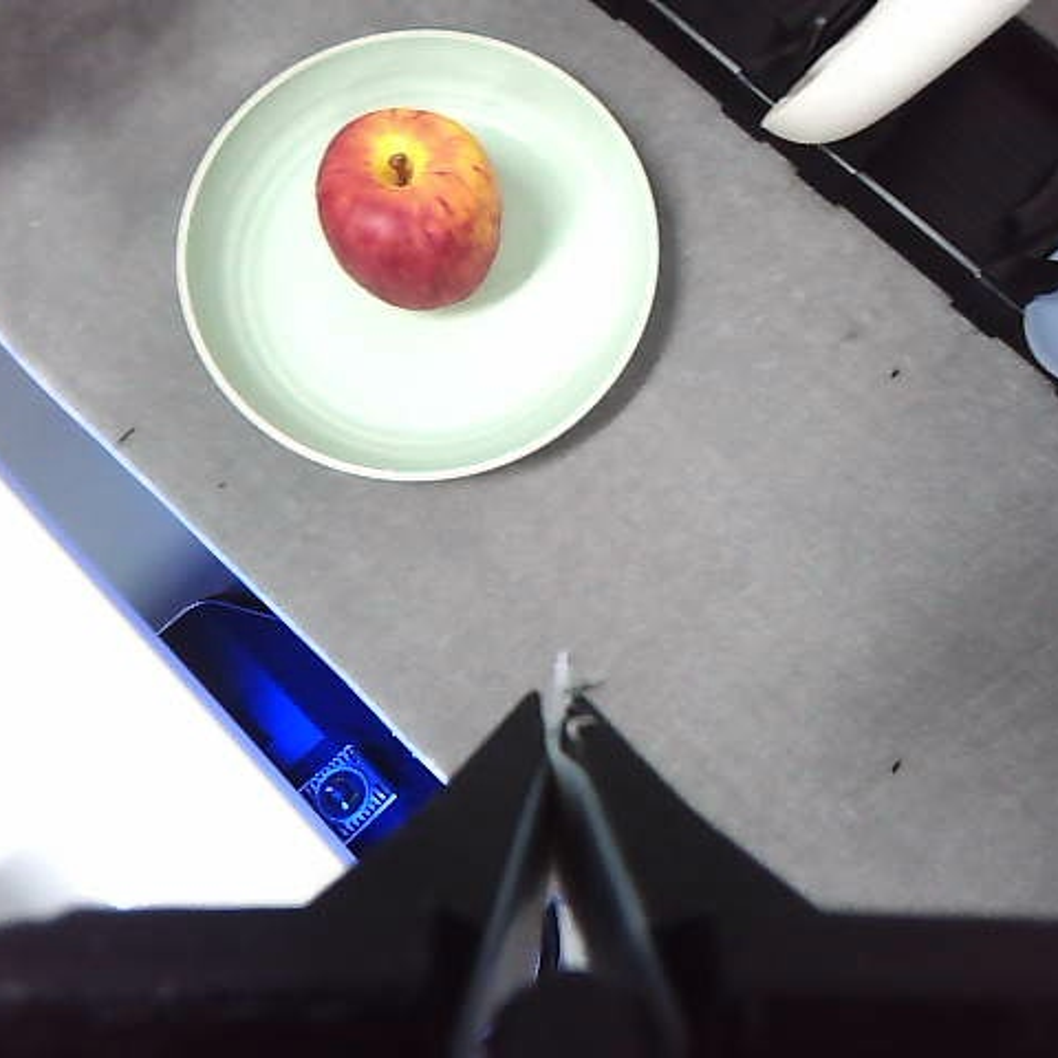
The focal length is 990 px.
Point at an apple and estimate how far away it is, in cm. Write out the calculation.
Location: (411, 210)
Edges: (408, 109), (408, 309)
Size in pixels = 309 - 109 = 200 px
True size ≈ 7.4 cm
Depth = focal length · true size / size in pixels = 990 · 7.4 / 200 = 36.6 cm
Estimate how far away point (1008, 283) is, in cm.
41.4
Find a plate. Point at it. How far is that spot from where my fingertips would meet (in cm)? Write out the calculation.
Where the fingertips would meet: at (556, 717), depth ≈ 13.4 cm
Plate: at (541, 331), depth ≈ 43.0 cm
Ahead = object depth - fingertip depth = 43.0 - 13.4 = 29.6 cm
Right of the fingertips ≈ -0.7 cm
Down from the fingertips ≈ -11.0 cm
Total distance = √(ahead² + right² + down²) = √(29.6² + (-0.7)² + (-11.0)²) = 31.6 cm
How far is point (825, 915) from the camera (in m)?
0.059
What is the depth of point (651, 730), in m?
0.405
